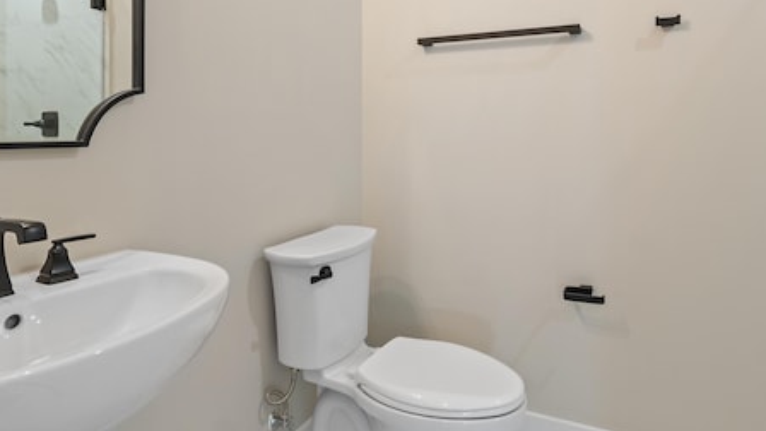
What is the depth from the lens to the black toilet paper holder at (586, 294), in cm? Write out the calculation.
Edge pixels: (562, 292), (604, 296)
Actual size across the line of sight ~ 13.6 cm
Size in pixels = sqrt((604 - 562)**2 + (296 - 292)**2) = 42 px
Focal length ~ 500 px
Distance = focal length * actual size / size in pixels = 500 * 13.6 / 42 = 161.9 cm
